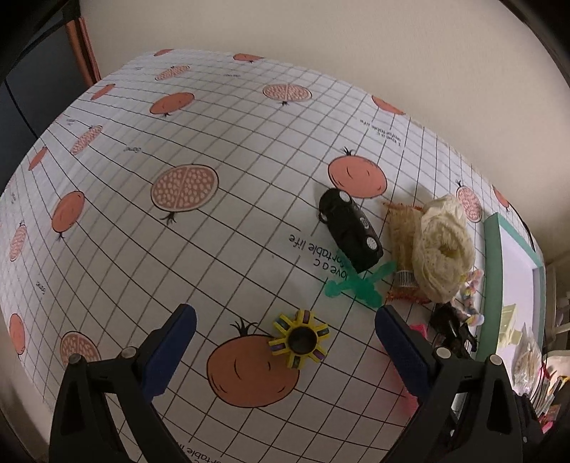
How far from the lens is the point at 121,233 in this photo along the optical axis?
173 mm

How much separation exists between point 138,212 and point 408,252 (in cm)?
25.6

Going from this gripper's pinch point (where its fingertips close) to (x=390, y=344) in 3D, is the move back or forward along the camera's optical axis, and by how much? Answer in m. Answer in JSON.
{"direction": "back", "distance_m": 0.044}

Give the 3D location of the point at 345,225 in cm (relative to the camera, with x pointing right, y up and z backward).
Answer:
(5.0, 1.5, -17.1)

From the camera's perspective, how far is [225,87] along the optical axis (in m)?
0.27

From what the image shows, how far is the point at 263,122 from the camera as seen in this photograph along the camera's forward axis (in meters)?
0.24

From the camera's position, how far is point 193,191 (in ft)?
0.64

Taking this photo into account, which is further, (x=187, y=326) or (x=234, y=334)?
(x=234, y=334)

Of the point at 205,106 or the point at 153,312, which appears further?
the point at 205,106

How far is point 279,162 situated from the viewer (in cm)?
21.7

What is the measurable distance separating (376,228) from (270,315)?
127 mm

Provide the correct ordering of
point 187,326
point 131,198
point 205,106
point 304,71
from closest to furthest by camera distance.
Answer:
1. point 187,326
2. point 131,198
3. point 205,106
4. point 304,71

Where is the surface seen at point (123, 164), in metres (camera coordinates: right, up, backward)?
(-0.197, 0.099, -0.204)

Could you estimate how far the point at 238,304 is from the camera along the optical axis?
6.43 inches

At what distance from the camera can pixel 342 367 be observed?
0.15 m

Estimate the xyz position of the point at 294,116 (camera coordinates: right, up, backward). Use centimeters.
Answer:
(1.5, 16.6, -25.0)

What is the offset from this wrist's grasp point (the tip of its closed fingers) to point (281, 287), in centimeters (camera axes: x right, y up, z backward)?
(-0.2, 0.0, -4.1)

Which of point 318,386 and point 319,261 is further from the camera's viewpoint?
point 319,261

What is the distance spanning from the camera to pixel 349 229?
0.17 m

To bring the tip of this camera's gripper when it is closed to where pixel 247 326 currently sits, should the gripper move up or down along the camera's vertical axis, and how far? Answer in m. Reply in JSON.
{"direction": "down", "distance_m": 0.028}

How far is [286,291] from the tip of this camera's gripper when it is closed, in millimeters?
40

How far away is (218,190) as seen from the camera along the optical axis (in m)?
0.20

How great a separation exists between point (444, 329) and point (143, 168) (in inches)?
13.93

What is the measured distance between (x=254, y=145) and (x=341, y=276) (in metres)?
0.17

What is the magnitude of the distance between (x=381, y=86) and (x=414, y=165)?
0.663 ft

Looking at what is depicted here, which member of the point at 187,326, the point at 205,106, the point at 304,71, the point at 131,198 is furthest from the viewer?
the point at 304,71

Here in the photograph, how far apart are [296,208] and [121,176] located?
20.9cm
